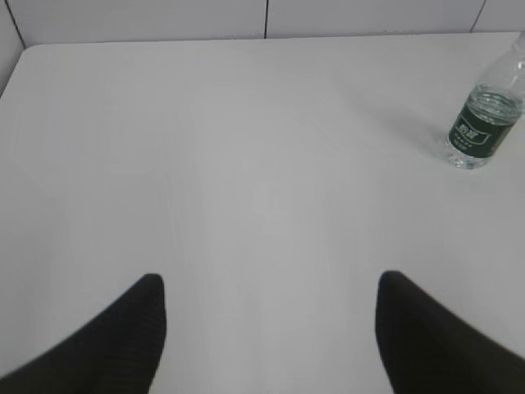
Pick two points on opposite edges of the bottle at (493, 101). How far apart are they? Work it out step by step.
Actual span ~ 5.8 cm
Opposite edges: (474, 88), (518, 118)
Apparent span = sqrt((518 - 474)**2 + (118 - 88)**2) = 53 px
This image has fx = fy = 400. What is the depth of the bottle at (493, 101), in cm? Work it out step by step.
Distance = focal length * actual span / apparent span = 400 * 5.8 / 53 = 43.8 cm
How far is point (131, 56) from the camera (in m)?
0.664
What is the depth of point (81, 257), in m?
0.412
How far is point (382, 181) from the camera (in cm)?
50.4
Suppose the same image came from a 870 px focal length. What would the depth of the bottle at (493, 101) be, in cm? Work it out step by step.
Distance = focal length * actual span / apparent span = 870 * 5.8 / 53 = 95.2 cm
